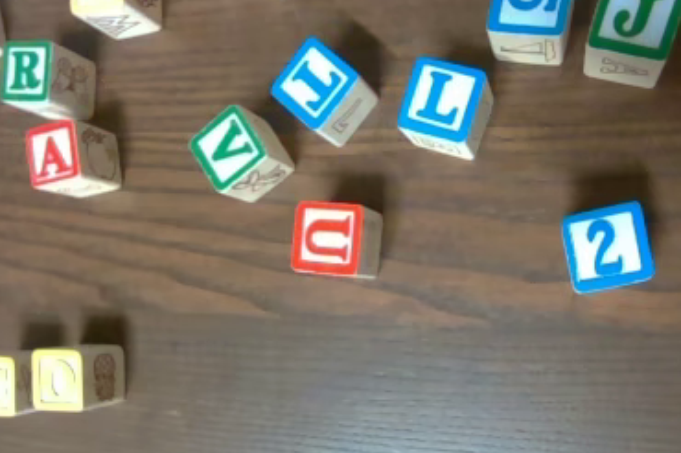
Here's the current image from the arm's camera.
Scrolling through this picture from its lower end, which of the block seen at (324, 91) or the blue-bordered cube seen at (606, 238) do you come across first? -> the blue-bordered cube
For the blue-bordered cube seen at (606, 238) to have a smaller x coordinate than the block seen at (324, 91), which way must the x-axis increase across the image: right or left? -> left
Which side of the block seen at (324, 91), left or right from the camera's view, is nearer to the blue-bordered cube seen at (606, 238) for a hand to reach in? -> right
